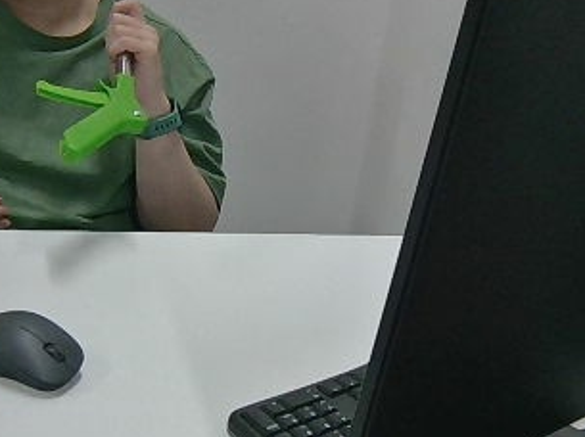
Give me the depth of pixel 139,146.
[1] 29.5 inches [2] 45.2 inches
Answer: 2
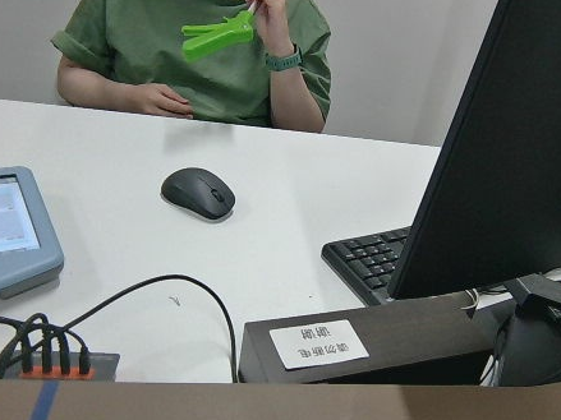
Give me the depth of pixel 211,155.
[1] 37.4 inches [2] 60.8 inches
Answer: 1
